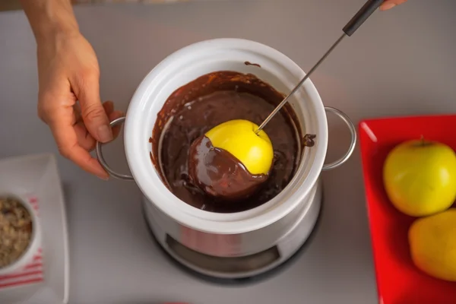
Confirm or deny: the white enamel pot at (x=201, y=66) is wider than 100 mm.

yes

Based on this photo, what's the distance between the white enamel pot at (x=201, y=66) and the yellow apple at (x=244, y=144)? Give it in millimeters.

84 mm

